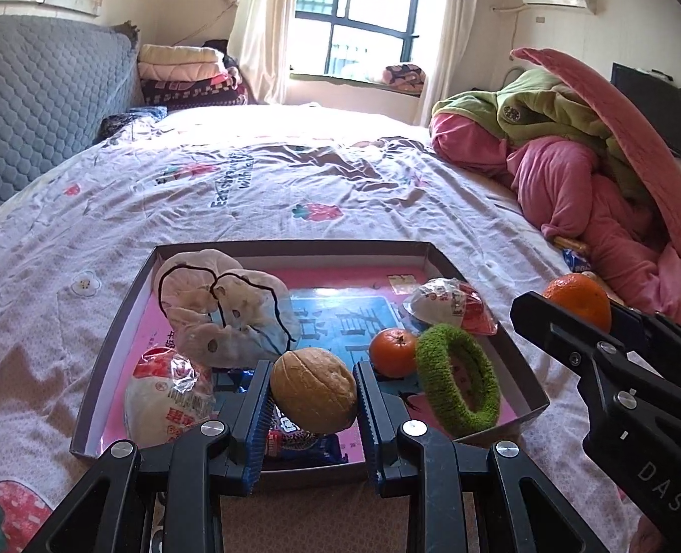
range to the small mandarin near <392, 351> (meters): 0.204
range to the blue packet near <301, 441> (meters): 0.141
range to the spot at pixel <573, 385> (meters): 0.229
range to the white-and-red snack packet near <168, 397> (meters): 0.127
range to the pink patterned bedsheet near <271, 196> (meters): 0.451
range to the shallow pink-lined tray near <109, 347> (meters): 0.169
